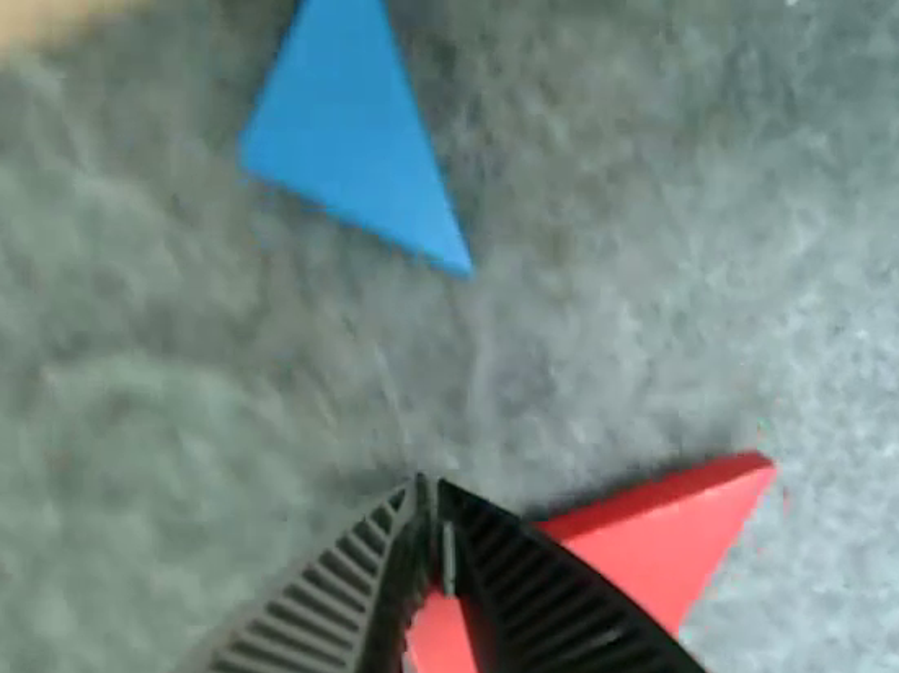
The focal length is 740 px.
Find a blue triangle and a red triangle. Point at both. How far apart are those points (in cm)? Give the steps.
Blue triangle: at (335, 134), depth ≈ 9.0 cm
Red triangle: at (658, 538), depth ≈ 12.4 cm
Offset in the image plane ≈ 7.3 cm
Depth offset = 12.4 - 9.0 = 3.4 cm
Distance = sqrt(offset in the image plane^2 + depth offset^2) = sqrt(7.3^2 + 3.4^2) = 8.1 cm
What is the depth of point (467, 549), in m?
0.105
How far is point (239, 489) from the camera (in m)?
0.110
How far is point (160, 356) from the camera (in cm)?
10.2
